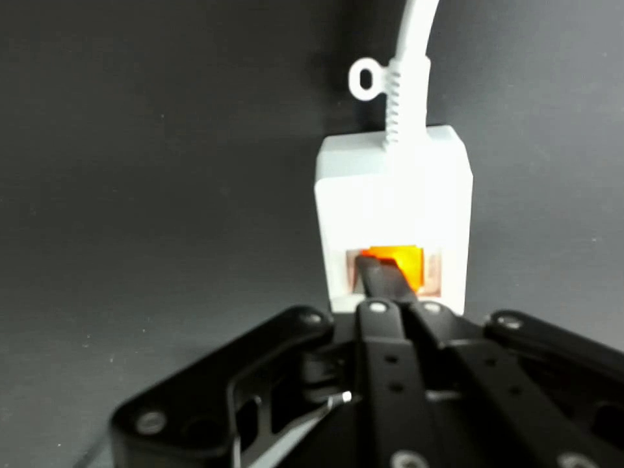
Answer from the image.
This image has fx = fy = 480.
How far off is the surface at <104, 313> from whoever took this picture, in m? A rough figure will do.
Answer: 0.26 meters
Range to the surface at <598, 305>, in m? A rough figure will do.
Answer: 0.22 meters
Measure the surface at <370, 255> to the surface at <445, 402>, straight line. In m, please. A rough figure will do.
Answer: 0.08 meters
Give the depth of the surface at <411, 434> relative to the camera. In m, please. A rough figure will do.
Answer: 0.08 meters
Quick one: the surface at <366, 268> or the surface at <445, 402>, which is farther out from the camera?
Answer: The surface at <366, 268>
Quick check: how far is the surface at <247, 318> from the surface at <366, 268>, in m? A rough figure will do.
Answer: 0.11 meters
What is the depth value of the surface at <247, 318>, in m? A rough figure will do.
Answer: 0.25 meters
